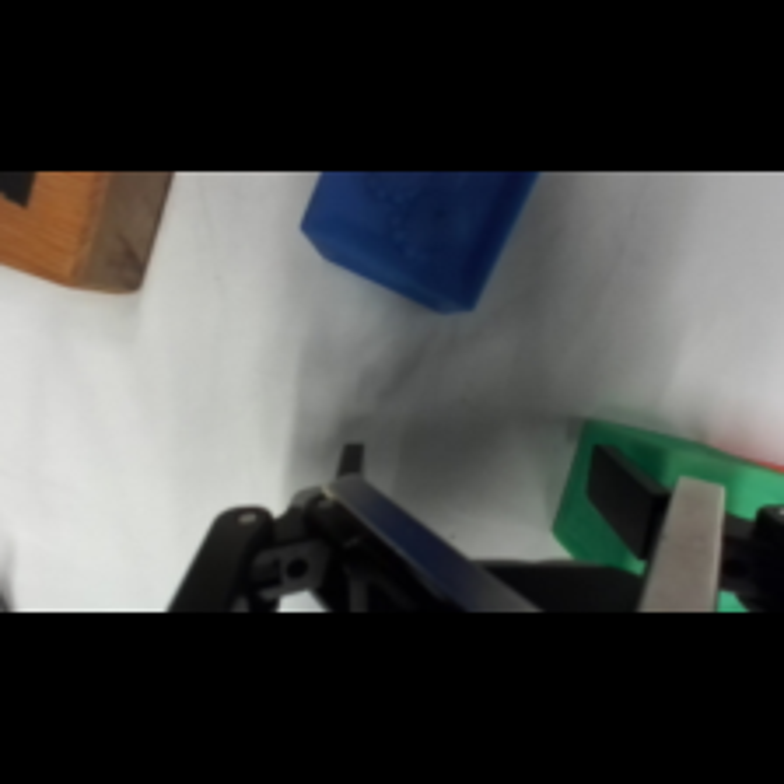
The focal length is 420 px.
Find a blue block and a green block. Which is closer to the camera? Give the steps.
Blue block: at (435, 239), depth: about 11.8 cm
Green block: at (582, 530), depth: about 15.6 cm
Comparison: 11.8 < 15.6
Closer: blue block
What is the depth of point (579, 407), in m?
0.18
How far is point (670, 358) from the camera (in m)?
0.18
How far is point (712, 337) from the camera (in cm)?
17.7
